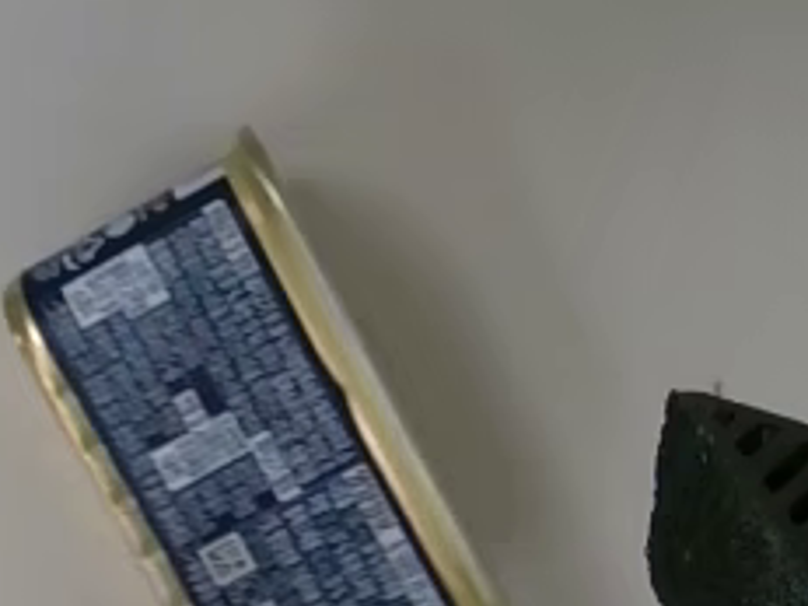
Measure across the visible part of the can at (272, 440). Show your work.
Physical size ≈ 4.9 cm
Endpoints: (122, 521), (381, 382)
Size in pixels = √((381 - 122)² + (521 - 382)²) = 294 px
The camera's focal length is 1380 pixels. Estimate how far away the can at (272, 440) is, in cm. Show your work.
Distance = focal length · physical size / size in pixels = 1380 · 4.9 / 294 = 23.0 cm
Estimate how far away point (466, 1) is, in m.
0.272
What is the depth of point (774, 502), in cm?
10.4
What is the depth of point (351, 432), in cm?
22.4
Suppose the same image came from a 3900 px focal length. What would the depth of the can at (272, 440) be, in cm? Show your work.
Distance = focal length · physical size / size in pixels = 3900 · 4.9 / 294 = 65.0 cm
